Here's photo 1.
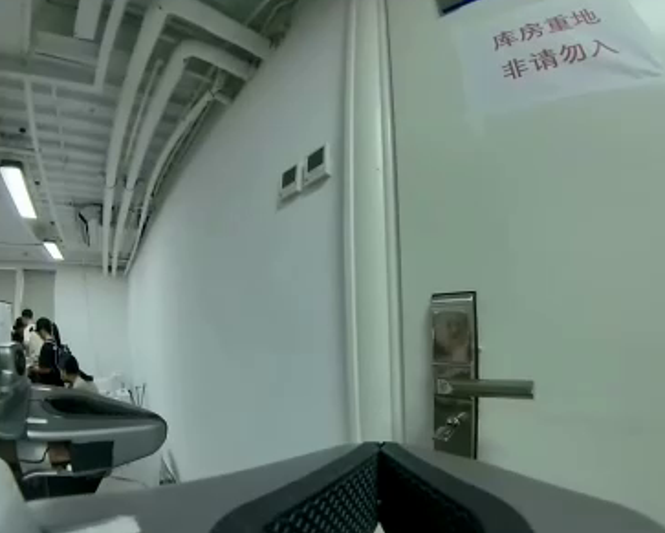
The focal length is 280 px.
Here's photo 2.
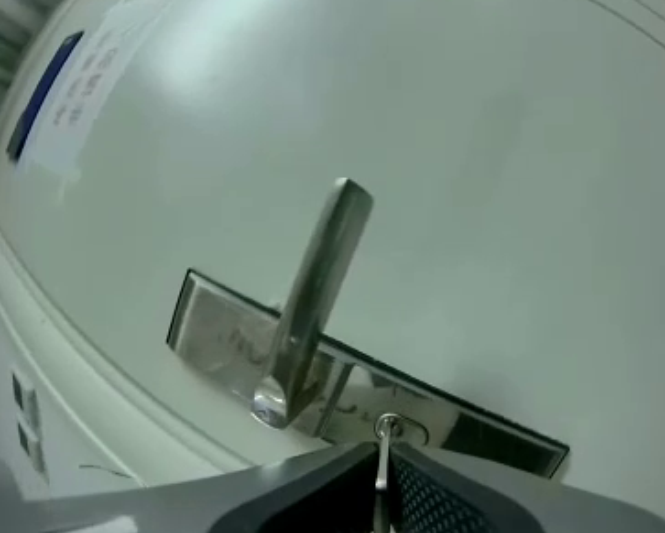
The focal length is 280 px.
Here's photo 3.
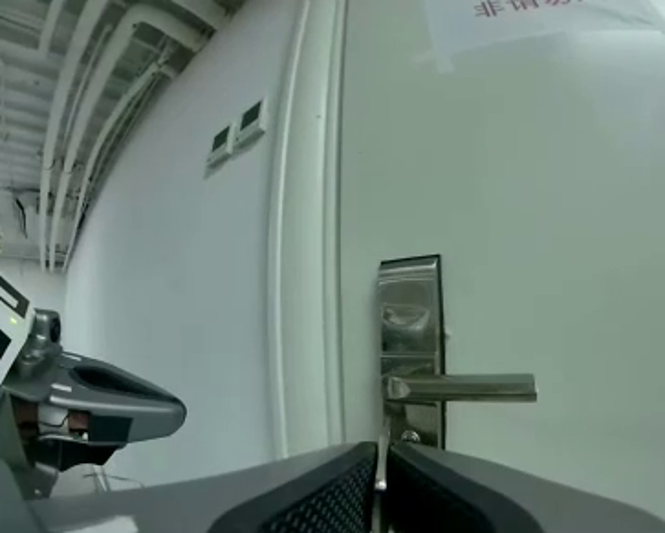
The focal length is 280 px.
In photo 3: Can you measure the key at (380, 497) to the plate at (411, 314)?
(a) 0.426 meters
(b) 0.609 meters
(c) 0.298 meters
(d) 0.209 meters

d

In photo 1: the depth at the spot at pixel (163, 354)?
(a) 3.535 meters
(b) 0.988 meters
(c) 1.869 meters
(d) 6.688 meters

c

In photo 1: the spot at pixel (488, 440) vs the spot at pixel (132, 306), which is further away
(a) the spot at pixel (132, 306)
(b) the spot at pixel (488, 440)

a

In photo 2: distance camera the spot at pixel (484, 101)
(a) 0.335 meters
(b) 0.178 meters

b

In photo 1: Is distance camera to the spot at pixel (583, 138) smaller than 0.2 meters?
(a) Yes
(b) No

b

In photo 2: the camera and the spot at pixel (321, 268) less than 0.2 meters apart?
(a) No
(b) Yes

b

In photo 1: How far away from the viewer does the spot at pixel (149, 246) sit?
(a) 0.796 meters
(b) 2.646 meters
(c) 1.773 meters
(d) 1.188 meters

b

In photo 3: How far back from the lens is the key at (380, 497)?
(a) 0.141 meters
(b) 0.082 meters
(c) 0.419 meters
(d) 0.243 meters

b

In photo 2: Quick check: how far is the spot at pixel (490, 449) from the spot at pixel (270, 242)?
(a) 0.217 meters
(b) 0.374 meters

a

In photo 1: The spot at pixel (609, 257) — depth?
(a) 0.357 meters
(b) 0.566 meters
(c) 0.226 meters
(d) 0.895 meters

c

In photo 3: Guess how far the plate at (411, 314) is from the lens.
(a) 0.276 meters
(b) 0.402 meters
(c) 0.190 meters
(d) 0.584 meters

a

